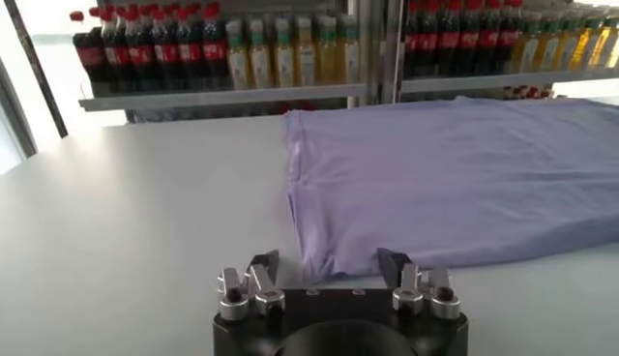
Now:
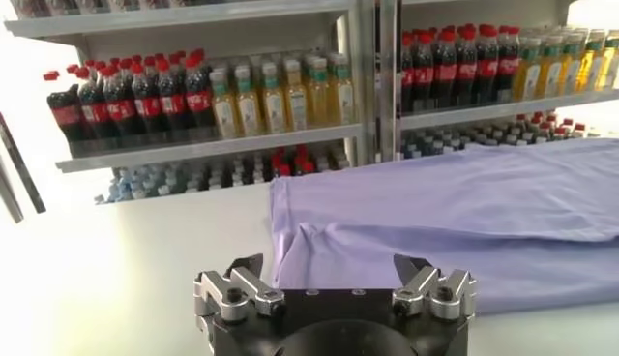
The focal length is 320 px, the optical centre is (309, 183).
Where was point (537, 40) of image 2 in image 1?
[538, 14]
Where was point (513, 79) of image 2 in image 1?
[511, 52]
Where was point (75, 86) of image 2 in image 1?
[98, 29]
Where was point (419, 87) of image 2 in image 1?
[421, 53]
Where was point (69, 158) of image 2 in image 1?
[91, 97]
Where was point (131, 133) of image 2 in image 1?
[149, 78]
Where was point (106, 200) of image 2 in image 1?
hidden
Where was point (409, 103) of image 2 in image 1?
[411, 68]
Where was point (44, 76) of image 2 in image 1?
[71, 16]
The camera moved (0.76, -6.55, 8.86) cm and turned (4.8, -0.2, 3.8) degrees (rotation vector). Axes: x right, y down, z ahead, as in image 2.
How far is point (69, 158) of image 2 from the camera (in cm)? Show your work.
In image 1: (91, 97)
Lens distortion: small
Corrected for the turn = (91, 97) rotated by (-4.8, 0.2, -3.8) degrees = (92, 140)
Disparity in x = 92 - 69 = 23 px
Pixels from centre = 92 - 309 = -217 px
Depth = (focal length * move right - pixels from centre * move ahead) / disparity = (320 * 0.76 - (-217) * 8.86) / 23 = (243.2 - (-1922.62)) / 23 = 2165.82 / 23 = 94.2 cm
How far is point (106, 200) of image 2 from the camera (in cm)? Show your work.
In image 1: hidden, so can't triangulate
Depth by eye ~ 104.2 cm
